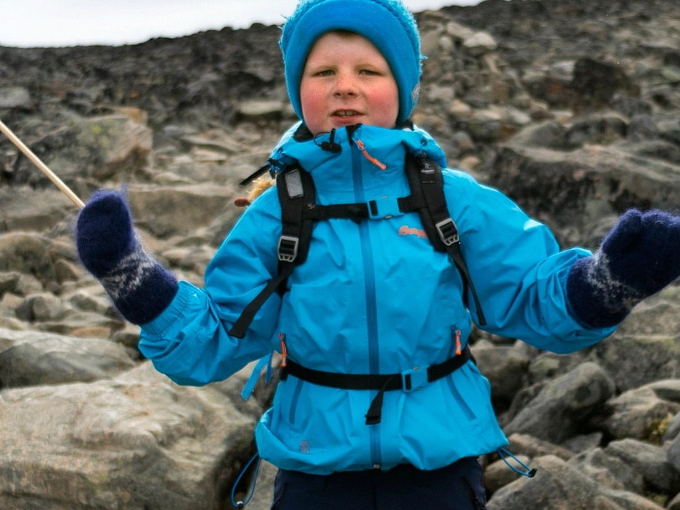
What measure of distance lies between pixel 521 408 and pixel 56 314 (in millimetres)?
2281

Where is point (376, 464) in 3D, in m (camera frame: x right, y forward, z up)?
(0.07, 2.16, -0.40)

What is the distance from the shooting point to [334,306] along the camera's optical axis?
7.23ft

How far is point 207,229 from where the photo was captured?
22.4ft

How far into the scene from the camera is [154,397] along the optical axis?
144 inches

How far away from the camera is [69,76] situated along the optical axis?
45.3 feet

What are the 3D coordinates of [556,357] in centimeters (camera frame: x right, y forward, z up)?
(85, 443, -40)

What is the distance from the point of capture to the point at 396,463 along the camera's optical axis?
2.16m

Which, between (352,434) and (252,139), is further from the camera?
(252,139)

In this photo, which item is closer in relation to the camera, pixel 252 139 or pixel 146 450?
pixel 146 450

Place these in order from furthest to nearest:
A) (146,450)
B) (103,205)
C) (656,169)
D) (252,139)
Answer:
1. (252,139)
2. (656,169)
3. (146,450)
4. (103,205)

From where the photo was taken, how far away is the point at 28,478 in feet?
11.0

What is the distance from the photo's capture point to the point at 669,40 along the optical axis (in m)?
14.7

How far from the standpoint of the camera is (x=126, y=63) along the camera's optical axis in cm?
1485

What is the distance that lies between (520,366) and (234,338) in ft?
7.62

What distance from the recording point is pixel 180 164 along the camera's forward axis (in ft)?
30.2

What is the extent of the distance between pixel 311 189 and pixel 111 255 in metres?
0.45

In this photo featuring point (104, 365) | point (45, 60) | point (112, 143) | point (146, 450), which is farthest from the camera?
point (45, 60)

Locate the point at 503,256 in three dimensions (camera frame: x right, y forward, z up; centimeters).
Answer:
(34, 232, 0)

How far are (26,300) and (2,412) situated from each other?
1.85 metres

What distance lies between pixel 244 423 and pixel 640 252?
1.86 metres

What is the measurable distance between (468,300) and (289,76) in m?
0.63

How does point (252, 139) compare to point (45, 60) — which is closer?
point (252, 139)
